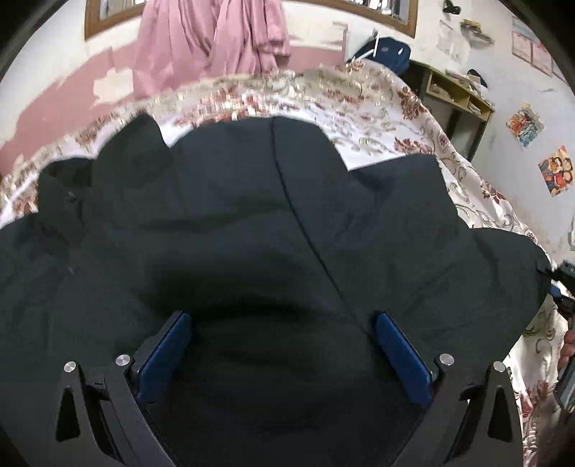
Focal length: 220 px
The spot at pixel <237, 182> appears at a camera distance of 14.6 cm.
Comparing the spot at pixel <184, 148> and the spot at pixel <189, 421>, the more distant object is the spot at pixel <184, 148>.
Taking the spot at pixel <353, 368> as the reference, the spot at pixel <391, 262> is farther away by 3.4 cm.
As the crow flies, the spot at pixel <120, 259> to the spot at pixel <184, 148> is 10.7 cm.
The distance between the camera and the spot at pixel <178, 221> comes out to 13.3 cm.
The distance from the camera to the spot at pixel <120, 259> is 12.0 cm.
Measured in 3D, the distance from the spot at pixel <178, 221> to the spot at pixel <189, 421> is 12.0 cm.
